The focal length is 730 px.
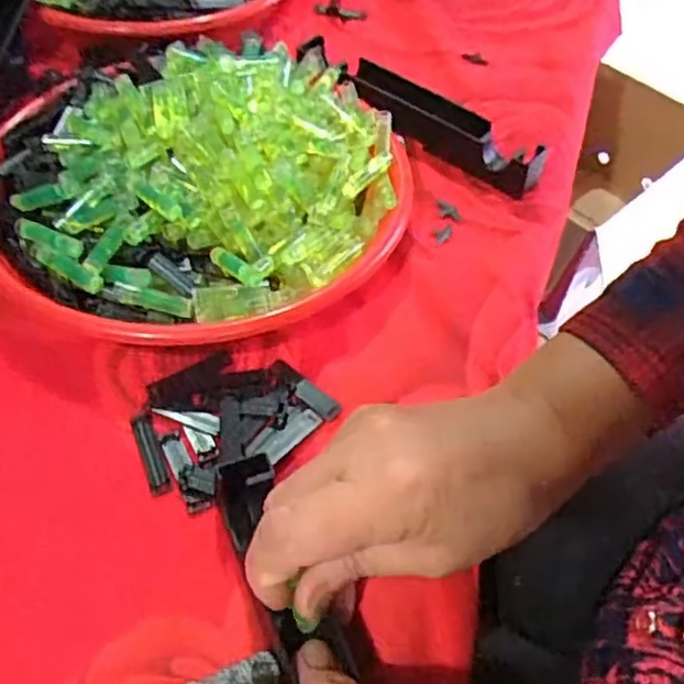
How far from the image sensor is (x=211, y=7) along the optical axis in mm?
563

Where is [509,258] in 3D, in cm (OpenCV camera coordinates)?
(10.4, -5.1, 45.1)

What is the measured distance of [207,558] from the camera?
1.070 feet

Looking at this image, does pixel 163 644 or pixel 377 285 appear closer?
pixel 163 644

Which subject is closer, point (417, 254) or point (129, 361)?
point (129, 361)

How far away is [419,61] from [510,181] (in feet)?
0.533

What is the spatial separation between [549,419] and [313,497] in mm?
99

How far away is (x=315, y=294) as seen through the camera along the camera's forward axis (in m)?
0.385

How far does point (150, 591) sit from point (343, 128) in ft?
0.954

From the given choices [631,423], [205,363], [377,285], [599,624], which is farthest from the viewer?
[377,285]

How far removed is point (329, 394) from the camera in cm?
38.1

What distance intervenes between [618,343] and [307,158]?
0.738ft

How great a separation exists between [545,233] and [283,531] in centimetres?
29.9

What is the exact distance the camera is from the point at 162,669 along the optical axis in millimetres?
299

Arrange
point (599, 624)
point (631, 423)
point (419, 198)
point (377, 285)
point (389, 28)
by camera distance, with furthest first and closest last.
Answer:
point (389, 28) > point (419, 198) > point (377, 285) > point (599, 624) > point (631, 423)

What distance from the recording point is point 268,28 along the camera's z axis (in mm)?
571

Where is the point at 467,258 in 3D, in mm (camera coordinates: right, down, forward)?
(77, -51, 448)

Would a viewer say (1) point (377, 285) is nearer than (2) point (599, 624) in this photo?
No

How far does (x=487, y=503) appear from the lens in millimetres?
263

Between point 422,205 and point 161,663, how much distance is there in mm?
307

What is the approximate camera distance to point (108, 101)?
43.3 centimetres

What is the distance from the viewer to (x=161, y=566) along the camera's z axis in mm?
325

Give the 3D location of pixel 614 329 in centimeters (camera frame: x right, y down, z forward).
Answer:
(11.4, -0.5, 30.3)
